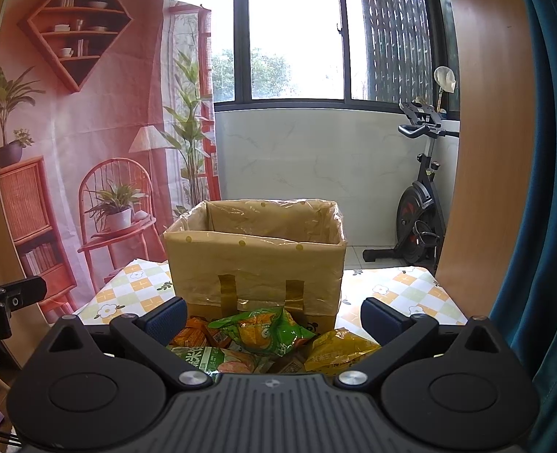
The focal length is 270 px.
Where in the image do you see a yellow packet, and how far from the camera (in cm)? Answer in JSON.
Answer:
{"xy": [338, 350], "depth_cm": 36.7}

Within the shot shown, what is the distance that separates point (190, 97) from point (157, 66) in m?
0.281

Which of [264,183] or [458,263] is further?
[264,183]

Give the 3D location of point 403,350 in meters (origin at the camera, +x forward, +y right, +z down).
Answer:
(0.065, 0.036, 0.035)

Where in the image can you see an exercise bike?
(418, 216)

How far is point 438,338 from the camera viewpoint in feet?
0.246

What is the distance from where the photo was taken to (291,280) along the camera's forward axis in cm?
42.1

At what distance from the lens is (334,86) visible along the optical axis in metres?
1.748

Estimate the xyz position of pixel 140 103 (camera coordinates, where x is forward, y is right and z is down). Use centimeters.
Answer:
(109.5, -65.8, -59.6)

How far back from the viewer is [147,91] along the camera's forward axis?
3.635 ft

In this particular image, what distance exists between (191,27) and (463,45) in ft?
4.644

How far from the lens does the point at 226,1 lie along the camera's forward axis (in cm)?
153.3

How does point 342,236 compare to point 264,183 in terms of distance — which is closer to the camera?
point 342,236

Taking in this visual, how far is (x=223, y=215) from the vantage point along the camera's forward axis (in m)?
0.607

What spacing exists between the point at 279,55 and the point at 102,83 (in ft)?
4.182

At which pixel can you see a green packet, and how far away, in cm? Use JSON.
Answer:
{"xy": [264, 328], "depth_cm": 35.1}

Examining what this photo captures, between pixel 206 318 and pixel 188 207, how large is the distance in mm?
1135

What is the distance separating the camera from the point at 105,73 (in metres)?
0.884

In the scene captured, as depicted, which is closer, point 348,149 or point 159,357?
point 159,357

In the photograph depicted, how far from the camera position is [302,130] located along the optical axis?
173.7 centimetres
